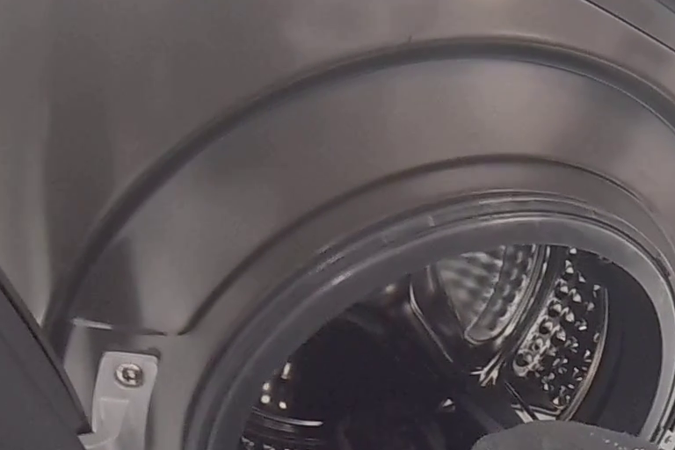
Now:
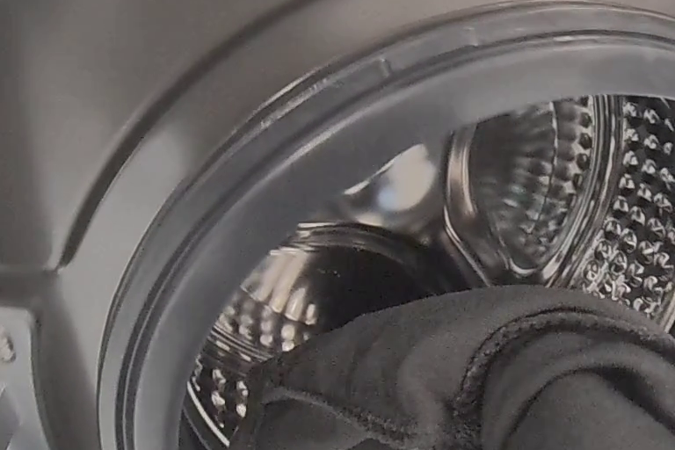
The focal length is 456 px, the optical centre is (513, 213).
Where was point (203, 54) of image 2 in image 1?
[292, 225]
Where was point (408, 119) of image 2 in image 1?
[402, 266]
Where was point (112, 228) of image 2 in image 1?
[224, 314]
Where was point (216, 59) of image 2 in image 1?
[300, 228]
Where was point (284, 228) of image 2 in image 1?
[327, 322]
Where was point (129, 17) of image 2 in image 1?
[252, 201]
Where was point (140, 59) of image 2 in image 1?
[255, 224]
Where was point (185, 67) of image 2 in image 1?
[281, 230]
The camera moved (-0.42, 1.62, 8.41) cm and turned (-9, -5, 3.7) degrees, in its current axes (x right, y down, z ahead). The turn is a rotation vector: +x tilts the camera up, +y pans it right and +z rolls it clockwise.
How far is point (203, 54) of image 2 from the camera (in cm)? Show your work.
Match in image 1: (292, 225)
Lens distortion: too large to triangulate
Depth by eye ≈ 7.8 cm
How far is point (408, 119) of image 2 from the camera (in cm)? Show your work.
Match in image 1: (402, 266)
Lens distortion: small
Without the rotation = (402, 266) rotated by (9, 5, -3.7) degrees = (445, 199)
Disparity in y = 199 − 119 = 80 px
Pixels from centre = 199 − 213 = -14 px
Depth = (focal length × move down − pixels from centre × move ahead) ÷ disparity = (456 × 1.62 − (-14) × 8.41) ÷ 80 = (738.72 − (-117.74)) ÷ 80 = 856.46 ÷ 80 = 10.7 cm
